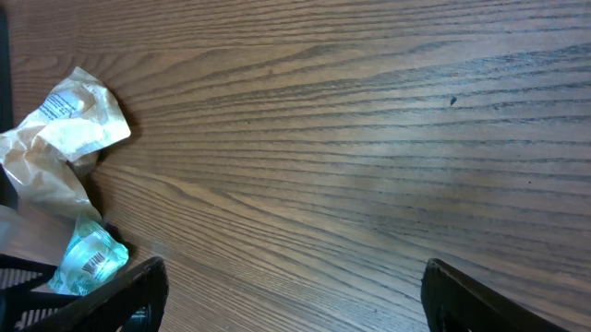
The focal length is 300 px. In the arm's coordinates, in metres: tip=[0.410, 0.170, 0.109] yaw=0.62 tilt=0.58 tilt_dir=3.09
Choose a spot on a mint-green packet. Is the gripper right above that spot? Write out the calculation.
Mint-green packet: at (95, 256)
Spot straight below the gripper: (373, 205)
Error right in the image ~ -0.278 m
Error up in the image ~ -0.080 m
Image right, in the arm's axes = (cos(yaw), sin(yaw)) = (cos(0.62), sin(0.62)) = (0.814, 0.581)
Image up, in the arm's axes = (-sin(yaw), cos(yaw)) = (-0.581, 0.814)
Move = error right * image right + error up * image up = -0.278 * (0.814, 0.581) + (-0.080) * (-0.581, 0.814) = (-0.180, -0.227) m
Goal = tip + move = (0.410, 0.170) + (-0.180, -0.227) = (0.230, -0.057) m
Distance to move = sqrt((-0.180)**2 + (-0.227)**2) = 0.290 m
Lined up (within 0.02 m)? 0.290 >= 0.02, so no
